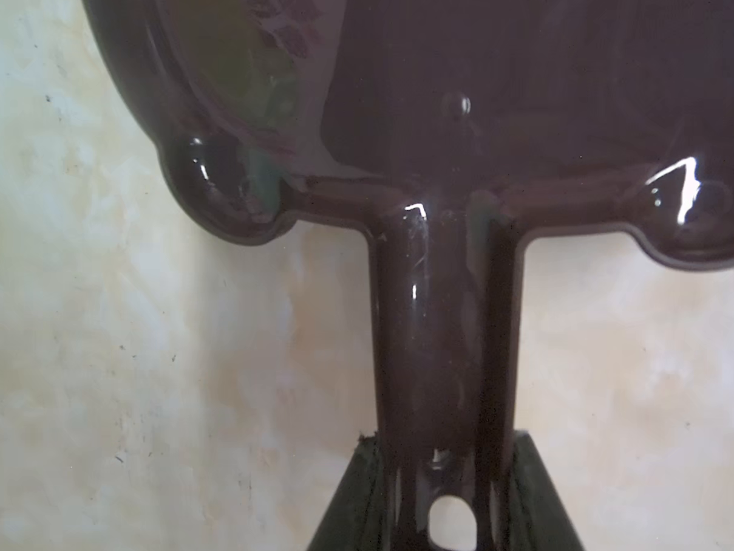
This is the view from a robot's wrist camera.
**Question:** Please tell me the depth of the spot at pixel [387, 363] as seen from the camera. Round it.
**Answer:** Approximately 3 inches

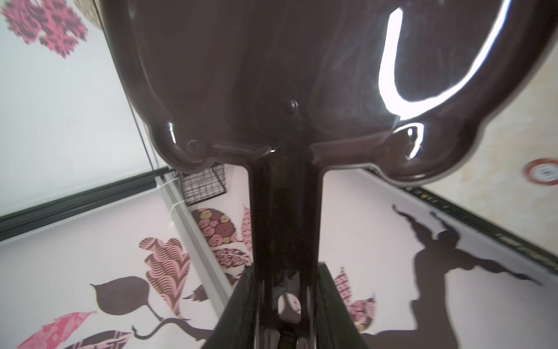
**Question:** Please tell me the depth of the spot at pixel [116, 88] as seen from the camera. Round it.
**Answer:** Approximately 15 inches

